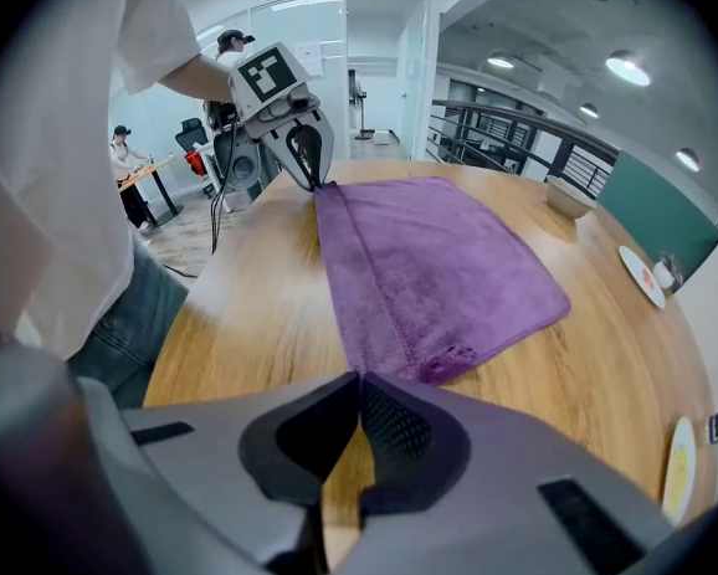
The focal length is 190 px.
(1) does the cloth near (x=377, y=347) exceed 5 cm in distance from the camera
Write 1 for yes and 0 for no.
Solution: 1
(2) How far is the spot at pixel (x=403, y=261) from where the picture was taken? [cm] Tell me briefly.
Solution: 17.3 cm, roughly.
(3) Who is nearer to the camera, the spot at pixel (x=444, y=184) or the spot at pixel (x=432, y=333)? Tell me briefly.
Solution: the spot at pixel (x=432, y=333)
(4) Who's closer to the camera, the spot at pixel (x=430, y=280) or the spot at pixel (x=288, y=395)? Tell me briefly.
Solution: The spot at pixel (x=288, y=395) is closer.
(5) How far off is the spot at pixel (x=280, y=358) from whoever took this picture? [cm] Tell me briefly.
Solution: Depth: 12.5 cm.
